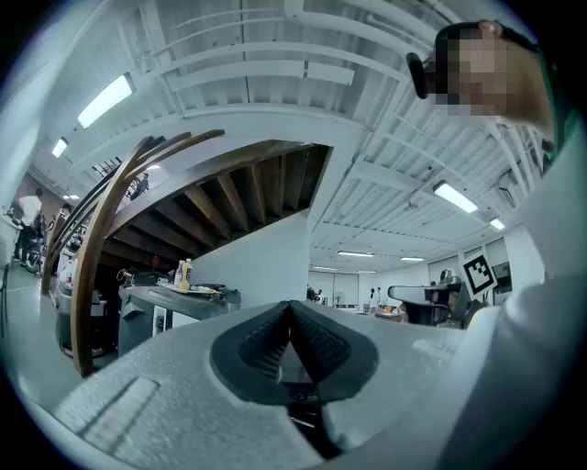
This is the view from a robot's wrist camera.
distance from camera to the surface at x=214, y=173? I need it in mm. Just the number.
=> 913
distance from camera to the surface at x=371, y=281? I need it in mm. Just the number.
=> 5266
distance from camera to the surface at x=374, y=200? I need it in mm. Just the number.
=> 2107
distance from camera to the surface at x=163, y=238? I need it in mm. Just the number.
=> 1195
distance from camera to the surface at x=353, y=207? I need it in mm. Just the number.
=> 2405
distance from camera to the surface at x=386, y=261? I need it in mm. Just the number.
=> 4723
